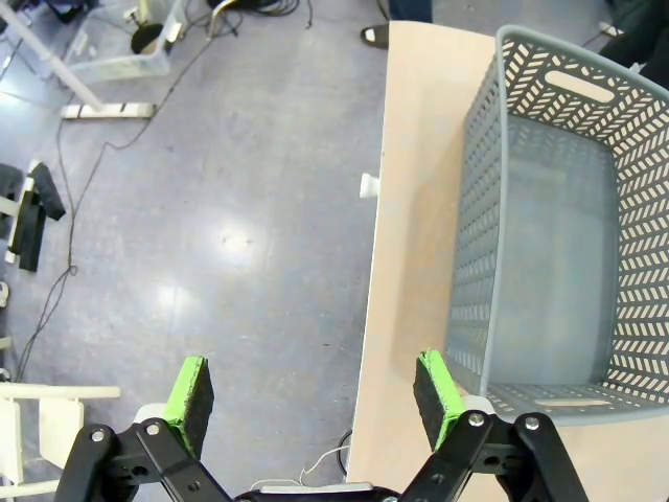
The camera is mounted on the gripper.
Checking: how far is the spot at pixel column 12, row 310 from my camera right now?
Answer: 116 cm
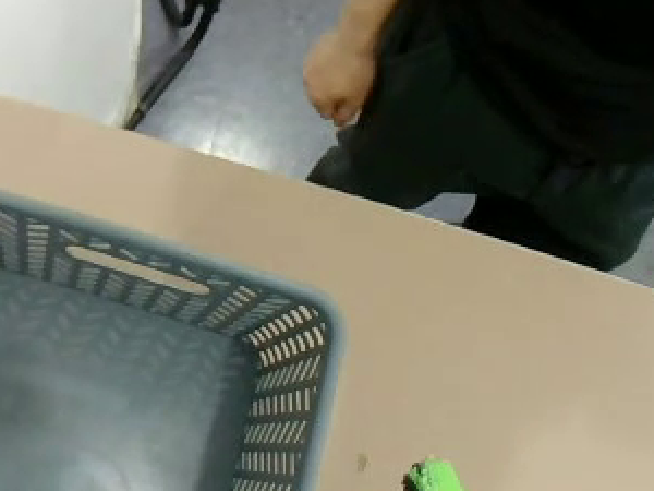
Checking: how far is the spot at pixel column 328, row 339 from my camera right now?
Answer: 42 cm
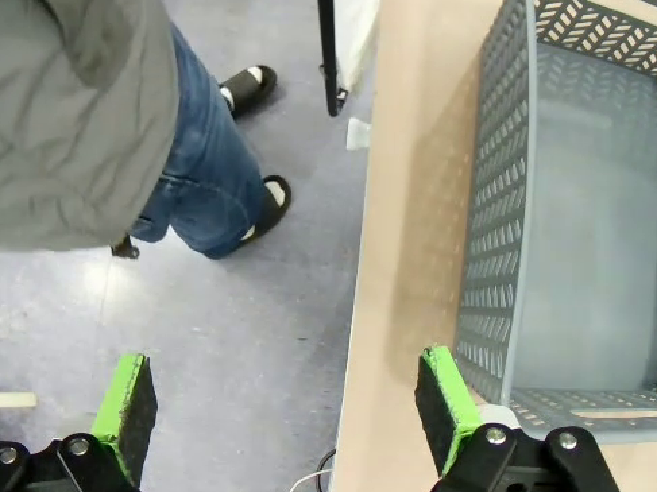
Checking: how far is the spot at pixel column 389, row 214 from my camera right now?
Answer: 35 cm
